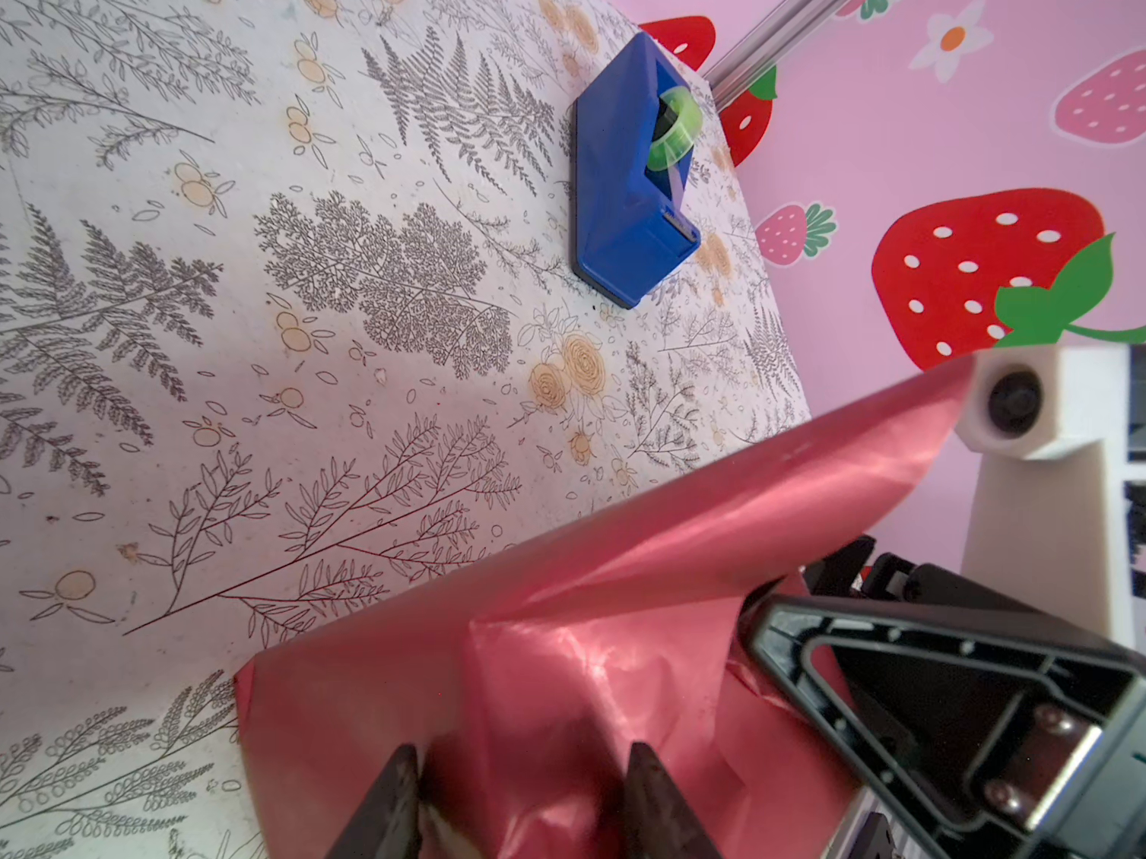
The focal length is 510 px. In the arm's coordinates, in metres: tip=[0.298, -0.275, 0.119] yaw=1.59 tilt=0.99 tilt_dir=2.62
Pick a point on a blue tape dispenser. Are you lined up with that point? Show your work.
Blue tape dispenser: at (639, 115)
Going straight down, the gripper lands at: (519, 775)
Error right in the image: about 0.144 m
Error up in the image: about 0.329 m
Image right, in the arm's axes = (cos(yaw), sin(yaw)) = (cos(1.59), sin(1.59)) = (-0.019, 1.000)
Image up, in the arm's axes = (-sin(yaw), cos(yaw)) = (-1.000, -0.019)
Move = error right * image right + error up * image up = 0.144 * (-0.019, 1.000) + 0.329 * (-1.000, -0.019) = (-0.332, 0.138) m
New position = tip + move = (0.298, -0.275) + (-0.332, 0.138) = (-0.034, -0.137) m
Distance to move = sqrt((-0.332)^2 + 0.138^2) = 0.360 m
Lined up (within 0.02 m)? 0.360 >= 0.02, so no
